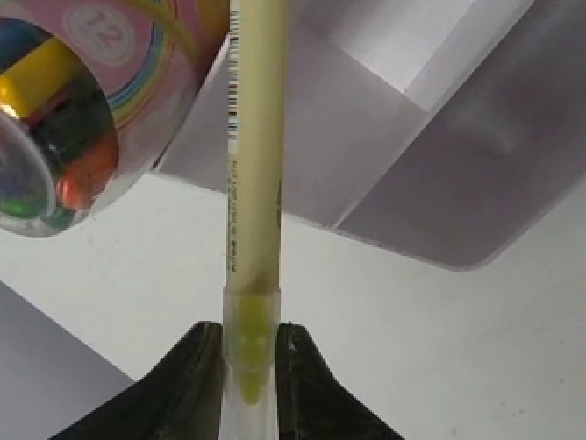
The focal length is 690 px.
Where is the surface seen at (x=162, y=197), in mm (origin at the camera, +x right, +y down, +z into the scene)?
(-67, -11, 354)

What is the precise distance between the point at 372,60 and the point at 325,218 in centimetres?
8.8

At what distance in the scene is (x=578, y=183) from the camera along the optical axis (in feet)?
0.634

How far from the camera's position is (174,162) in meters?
0.187

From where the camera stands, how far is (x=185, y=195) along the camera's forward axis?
348 millimetres

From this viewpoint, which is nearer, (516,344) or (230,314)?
(230,314)

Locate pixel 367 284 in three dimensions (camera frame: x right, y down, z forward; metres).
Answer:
(0.037, 0.032, 0.339)

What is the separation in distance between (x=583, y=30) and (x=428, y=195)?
7.5cm

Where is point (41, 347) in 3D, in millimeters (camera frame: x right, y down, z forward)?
(-178, 91, 477)

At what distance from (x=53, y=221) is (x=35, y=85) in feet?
0.098

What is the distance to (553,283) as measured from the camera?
11.85 inches

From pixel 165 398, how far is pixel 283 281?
0.262 meters

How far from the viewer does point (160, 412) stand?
9.2 centimetres

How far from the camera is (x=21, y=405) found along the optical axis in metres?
0.449

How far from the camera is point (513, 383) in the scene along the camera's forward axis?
34.3 centimetres

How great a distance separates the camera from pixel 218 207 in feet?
1.131

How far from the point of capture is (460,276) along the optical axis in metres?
0.316

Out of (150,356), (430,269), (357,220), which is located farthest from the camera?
(150,356)

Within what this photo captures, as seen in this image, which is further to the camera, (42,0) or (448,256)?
(448,256)

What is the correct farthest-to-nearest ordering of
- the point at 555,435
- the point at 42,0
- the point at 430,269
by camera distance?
the point at 555,435, the point at 430,269, the point at 42,0

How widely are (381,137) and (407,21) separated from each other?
4.9cm

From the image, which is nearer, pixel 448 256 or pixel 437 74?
pixel 448 256

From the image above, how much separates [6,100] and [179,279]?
0.269 m
